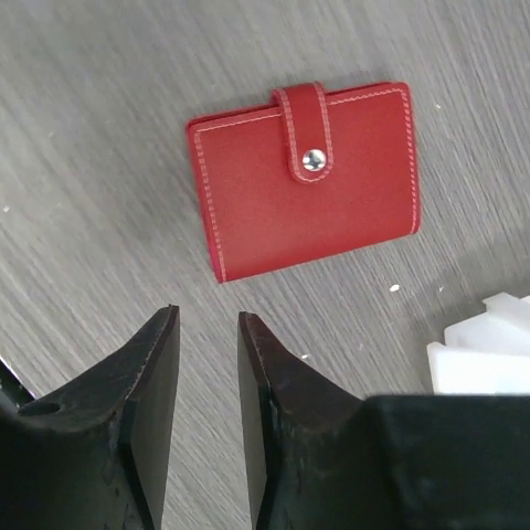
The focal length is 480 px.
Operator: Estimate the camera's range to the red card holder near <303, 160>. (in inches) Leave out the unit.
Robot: 8.3
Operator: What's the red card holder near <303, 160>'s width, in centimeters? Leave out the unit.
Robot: 10.4
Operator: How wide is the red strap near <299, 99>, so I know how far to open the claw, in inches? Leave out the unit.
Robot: 0.8
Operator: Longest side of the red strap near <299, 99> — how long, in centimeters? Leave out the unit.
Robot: 4.2
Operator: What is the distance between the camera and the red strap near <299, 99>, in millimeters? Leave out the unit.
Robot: 207
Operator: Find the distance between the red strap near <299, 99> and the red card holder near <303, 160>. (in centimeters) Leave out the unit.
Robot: 2.6
